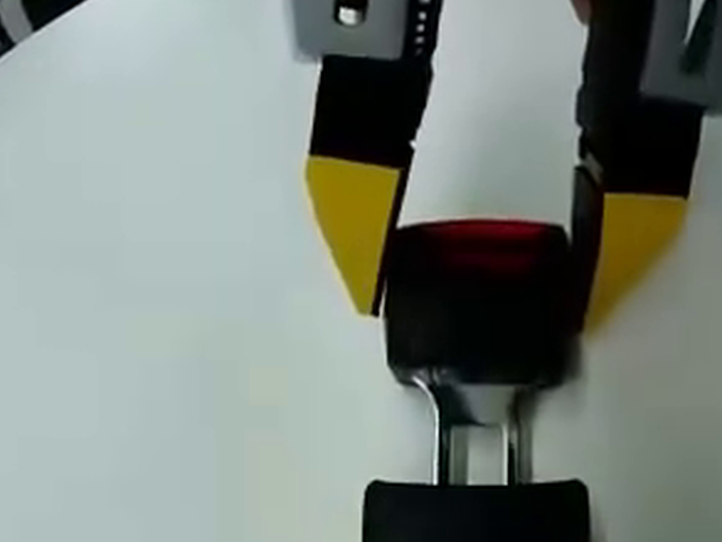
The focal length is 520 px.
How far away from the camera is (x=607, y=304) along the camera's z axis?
0.406ft

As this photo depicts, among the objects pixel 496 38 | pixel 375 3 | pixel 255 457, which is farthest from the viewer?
pixel 496 38

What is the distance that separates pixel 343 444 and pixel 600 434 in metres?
0.072

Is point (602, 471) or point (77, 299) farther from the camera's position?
point (77, 299)

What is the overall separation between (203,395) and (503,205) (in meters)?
0.118

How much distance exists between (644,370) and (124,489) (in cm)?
17.0

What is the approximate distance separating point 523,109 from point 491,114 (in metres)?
0.013

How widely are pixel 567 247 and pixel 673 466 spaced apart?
0.066 meters

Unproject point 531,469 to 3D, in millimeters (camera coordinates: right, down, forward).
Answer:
(44, 51, 124)

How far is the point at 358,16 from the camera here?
0.329ft

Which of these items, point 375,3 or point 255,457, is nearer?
point 375,3

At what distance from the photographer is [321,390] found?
152 millimetres

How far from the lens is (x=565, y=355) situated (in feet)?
0.454

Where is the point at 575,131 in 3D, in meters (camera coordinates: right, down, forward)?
(0.079, -0.058, 0.186)

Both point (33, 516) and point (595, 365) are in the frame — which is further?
point (33, 516)

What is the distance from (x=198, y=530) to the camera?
0.139m

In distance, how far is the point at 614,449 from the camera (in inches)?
4.73

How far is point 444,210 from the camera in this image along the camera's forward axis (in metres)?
0.178

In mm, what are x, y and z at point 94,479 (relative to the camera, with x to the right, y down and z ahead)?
(-98, 65, 159)

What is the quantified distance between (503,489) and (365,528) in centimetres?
3.5

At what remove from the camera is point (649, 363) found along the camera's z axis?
131mm

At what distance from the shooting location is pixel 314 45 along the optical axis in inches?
3.96

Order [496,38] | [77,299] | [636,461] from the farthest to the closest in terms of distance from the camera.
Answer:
[496,38]
[77,299]
[636,461]
